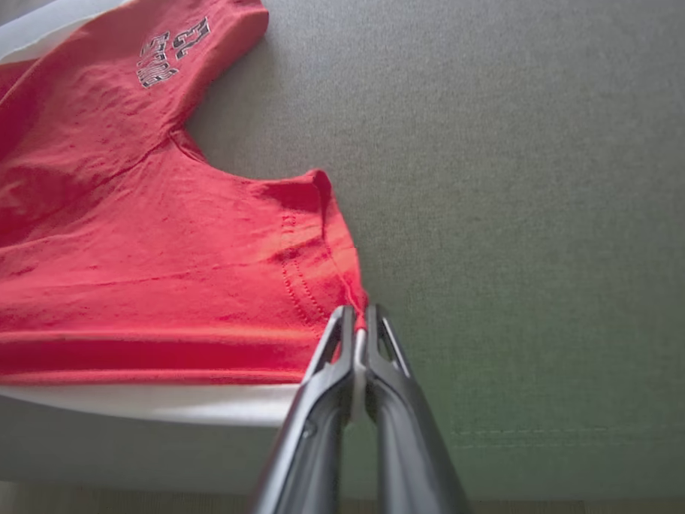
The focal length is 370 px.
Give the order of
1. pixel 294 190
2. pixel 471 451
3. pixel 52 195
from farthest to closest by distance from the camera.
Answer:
pixel 52 195 → pixel 294 190 → pixel 471 451

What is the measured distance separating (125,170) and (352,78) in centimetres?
15.3

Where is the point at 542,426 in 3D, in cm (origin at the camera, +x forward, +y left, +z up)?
(14.2, -8.1, -6.9)

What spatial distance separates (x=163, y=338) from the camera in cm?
17.0

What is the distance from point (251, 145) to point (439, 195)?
0.116 metres

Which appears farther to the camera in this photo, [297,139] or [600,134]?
[297,139]

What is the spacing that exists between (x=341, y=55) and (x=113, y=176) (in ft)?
0.534

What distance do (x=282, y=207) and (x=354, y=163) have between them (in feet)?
0.154

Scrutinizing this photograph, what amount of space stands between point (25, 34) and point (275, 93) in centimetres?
32.4

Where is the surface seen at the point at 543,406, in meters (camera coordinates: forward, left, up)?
(0.144, -0.083, -0.061)

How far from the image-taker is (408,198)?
0.194m

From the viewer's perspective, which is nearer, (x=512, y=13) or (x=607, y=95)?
(x=607, y=95)

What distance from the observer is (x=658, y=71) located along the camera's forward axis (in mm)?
182

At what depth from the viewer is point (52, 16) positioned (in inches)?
14.56

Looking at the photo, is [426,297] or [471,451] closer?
[471,451]

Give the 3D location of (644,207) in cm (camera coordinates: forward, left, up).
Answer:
(15.8, -13.3, 2.2)

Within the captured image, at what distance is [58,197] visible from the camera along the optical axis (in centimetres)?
24.6

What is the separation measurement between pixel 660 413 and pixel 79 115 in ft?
1.235

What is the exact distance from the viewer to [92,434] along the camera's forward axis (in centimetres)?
19.6

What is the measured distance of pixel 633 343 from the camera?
0.462 ft

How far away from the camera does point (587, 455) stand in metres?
0.134

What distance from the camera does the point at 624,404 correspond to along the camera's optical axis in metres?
0.136

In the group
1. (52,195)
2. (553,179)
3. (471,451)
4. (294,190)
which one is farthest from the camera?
(52,195)
